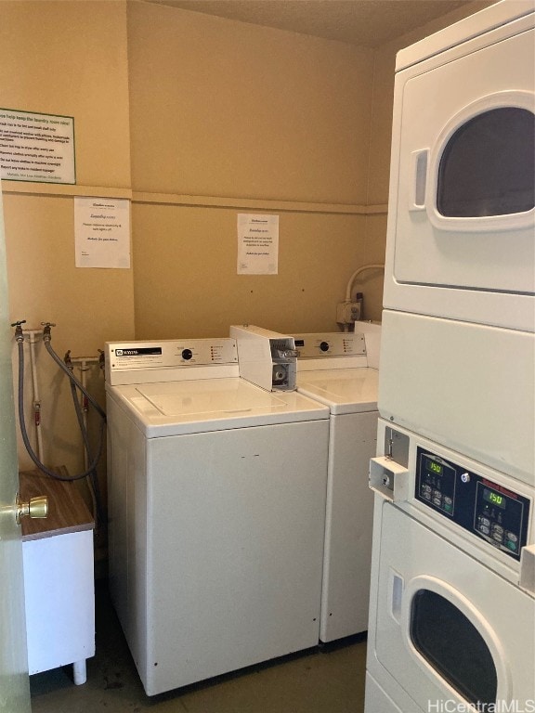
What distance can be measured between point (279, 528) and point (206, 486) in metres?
0.32

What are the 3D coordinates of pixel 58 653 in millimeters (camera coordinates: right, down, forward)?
(-692, 981, 1833)

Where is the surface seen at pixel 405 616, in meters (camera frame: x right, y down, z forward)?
(0.30, 0.58, 1.22)

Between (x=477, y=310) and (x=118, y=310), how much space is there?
165 centimetres

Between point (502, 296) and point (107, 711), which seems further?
point (107, 711)

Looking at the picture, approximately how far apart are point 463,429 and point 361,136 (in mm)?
2168

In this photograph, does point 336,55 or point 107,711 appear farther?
point 336,55

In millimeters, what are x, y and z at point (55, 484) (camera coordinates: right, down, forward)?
(-810, 488, 2117)

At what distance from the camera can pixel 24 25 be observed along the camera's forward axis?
6.53 ft

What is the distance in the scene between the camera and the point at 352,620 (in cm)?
207

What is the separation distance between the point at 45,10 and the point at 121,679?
7.86ft

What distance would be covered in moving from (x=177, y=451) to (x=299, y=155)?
165 centimetres

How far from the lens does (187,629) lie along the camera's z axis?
181 cm

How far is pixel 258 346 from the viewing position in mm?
2156

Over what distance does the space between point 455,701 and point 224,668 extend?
1.04 m

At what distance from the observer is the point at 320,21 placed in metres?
2.42

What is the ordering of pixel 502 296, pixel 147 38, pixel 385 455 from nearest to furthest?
1. pixel 502 296
2. pixel 385 455
3. pixel 147 38

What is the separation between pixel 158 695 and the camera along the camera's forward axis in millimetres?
1849

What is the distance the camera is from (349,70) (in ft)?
8.88

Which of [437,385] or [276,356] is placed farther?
[276,356]

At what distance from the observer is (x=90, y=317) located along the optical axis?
7.43 ft

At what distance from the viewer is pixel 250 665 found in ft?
6.38

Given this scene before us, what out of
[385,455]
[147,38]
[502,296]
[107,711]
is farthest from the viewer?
[147,38]
